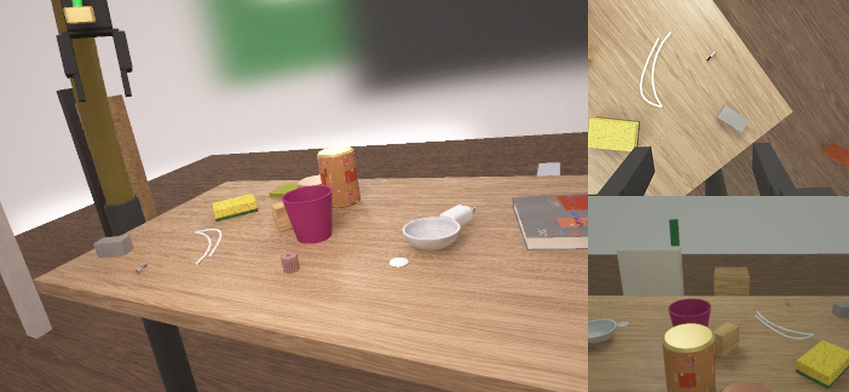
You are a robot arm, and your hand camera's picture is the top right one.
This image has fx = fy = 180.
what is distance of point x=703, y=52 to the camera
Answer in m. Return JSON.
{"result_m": 0.395}

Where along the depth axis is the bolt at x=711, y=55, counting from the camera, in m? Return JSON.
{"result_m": 0.390}

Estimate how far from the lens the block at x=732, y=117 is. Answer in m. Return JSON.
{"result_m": 0.383}

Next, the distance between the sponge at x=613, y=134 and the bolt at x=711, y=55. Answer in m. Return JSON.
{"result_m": 0.262}

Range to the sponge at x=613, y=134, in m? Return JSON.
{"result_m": 0.365}

